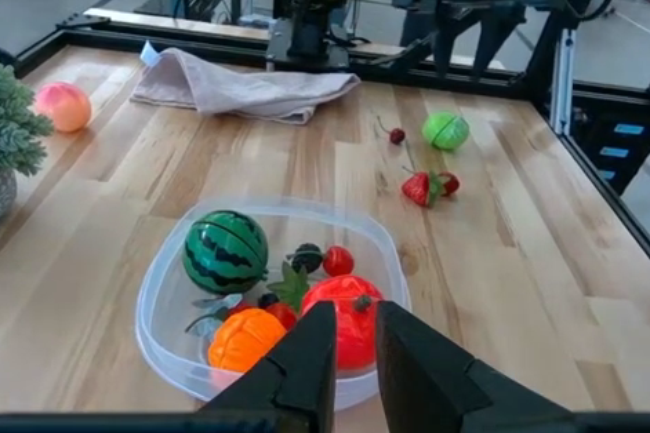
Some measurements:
Prompt: To get to the orange ball at (62, 104), does the striped green ball at (225, 243) need to travel up or down in the frame?
Response: up

Prompt: With the gripper camera fixed, should the orange ball at (62, 104) be shifted right or left to centre it horizontally?
Response: right

Prompt: Toward the small strawberry at (421, 188): does the striped green ball at (225, 243) go closer to the camera or farther from the camera?
Response: farther

